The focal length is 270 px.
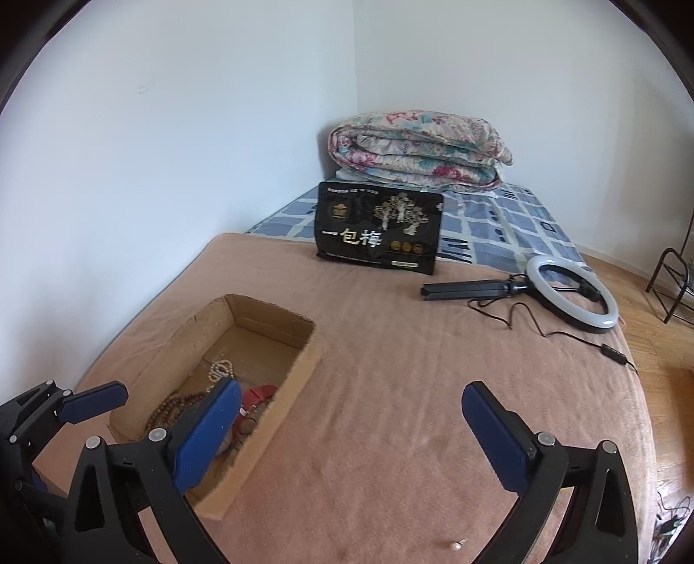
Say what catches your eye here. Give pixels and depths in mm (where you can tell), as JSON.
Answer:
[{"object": "white bead necklace", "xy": [221, 369]}, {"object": "open cardboard box", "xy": [299, 360], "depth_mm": 273}, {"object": "black snack bag", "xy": [380, 228], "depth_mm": 477}, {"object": "small pearl earring", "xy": [458, 543]}, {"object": "folded floral quilt", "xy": [419, 148], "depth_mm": 902}, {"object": "brown bead string", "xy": [174, 408]}]

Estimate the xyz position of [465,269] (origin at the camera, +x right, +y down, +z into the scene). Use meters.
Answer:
(0.233, -0.063, 0.495)

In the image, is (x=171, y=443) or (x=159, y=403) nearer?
(x=171, y=443)

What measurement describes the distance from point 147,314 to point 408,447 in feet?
1.683

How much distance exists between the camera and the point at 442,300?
0.430 metres

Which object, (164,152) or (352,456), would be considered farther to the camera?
(164,152)

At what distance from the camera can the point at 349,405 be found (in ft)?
0.964

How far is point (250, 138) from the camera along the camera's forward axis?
63.1 cm

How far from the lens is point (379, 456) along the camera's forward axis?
244 mm

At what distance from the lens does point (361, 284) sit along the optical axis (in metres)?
0.471

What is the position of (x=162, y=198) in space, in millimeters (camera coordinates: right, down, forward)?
(-401, -221, 438)

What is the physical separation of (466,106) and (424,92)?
0.778 ft

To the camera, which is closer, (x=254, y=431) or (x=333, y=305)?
(x=254, y=431)

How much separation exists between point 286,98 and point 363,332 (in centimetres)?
84.2

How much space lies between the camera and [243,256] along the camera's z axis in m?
0.557

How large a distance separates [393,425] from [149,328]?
444mm

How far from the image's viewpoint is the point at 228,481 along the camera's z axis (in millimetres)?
178

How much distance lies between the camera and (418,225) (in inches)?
17.84
